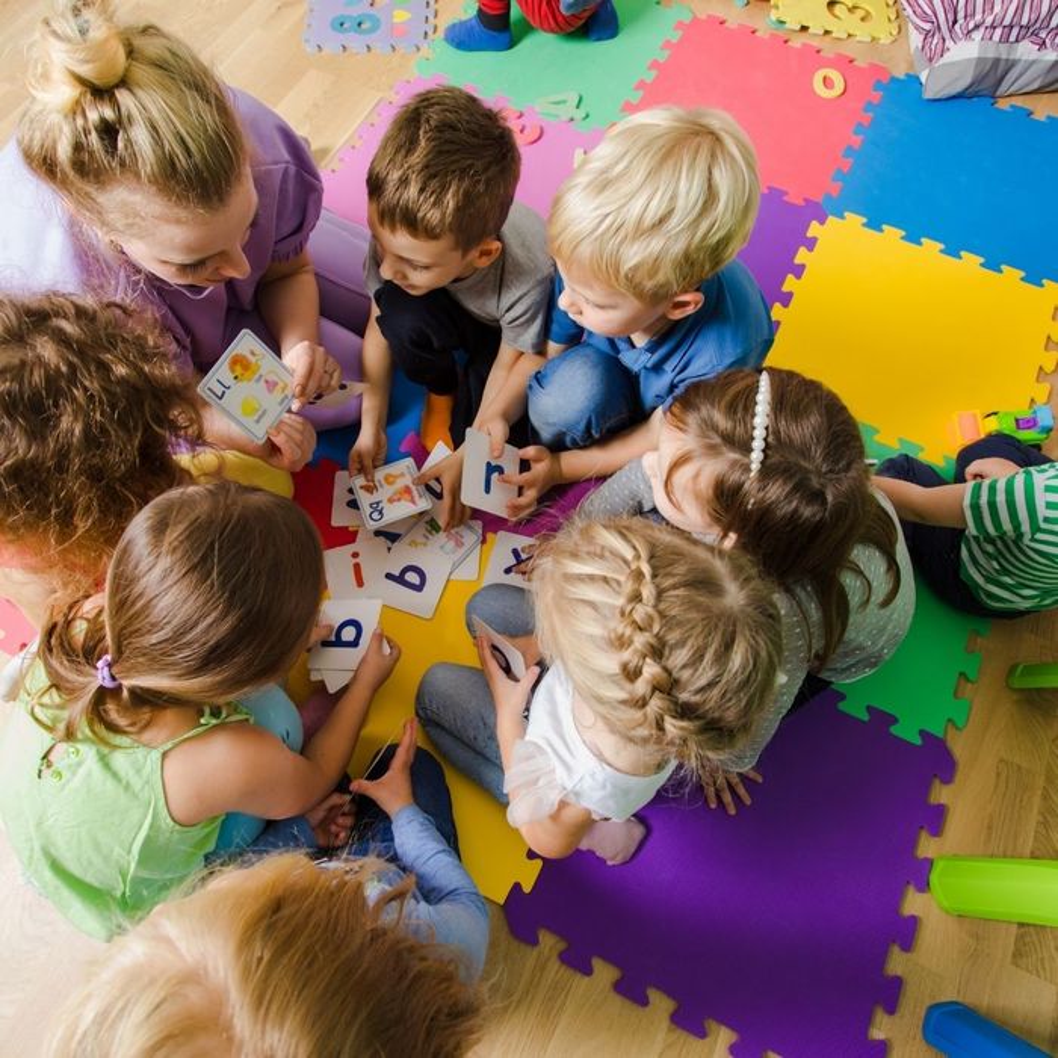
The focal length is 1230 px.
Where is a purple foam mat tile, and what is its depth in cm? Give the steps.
Position in the image: (762, 890)
Endpoints: (578, 966), (952, 773)
Size in pixels = √((952 - 578)² + (966 - 773)²) = 421 px
Physical size ≈ 52.0 cm
Depth = focal length · physical size / size in pixels = 1230 · 52.0 / 421 = 151.9 cm
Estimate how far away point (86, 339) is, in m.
1.253
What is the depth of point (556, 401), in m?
1.636
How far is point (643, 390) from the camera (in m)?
1.630
